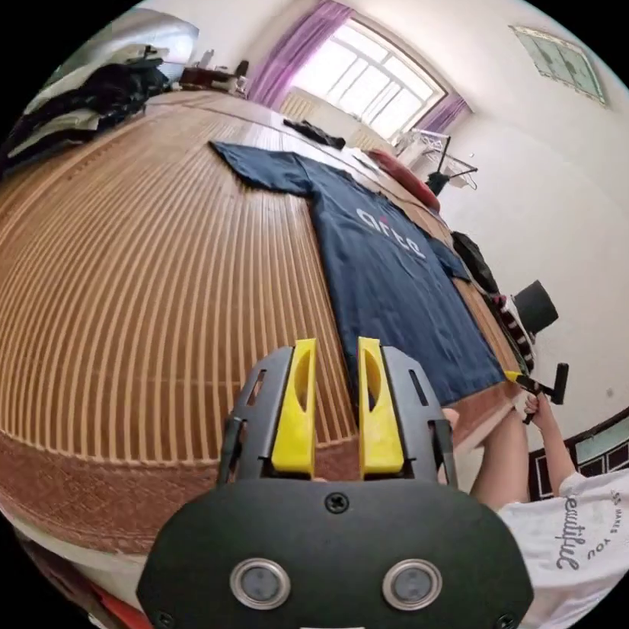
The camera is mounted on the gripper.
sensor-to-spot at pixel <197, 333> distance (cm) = 18.0
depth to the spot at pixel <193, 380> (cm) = 15.5
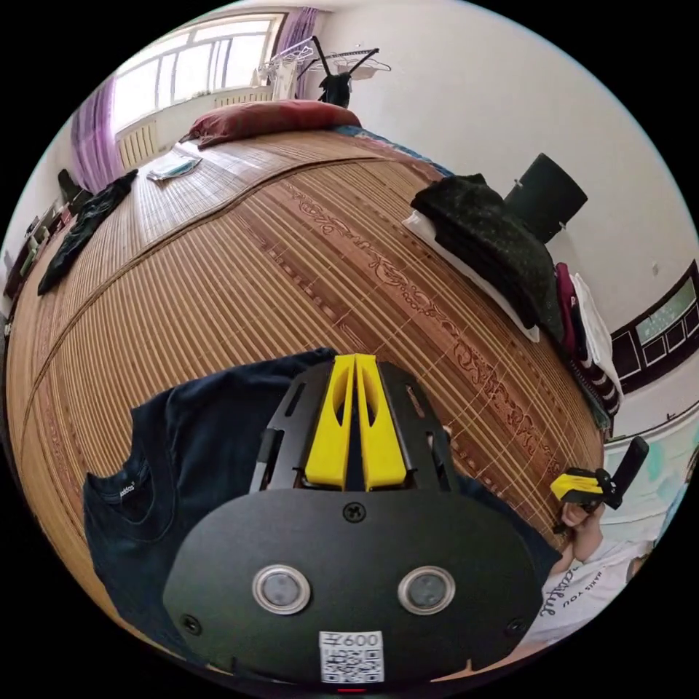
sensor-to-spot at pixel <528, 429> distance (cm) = 25.4
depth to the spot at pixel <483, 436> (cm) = 25.1
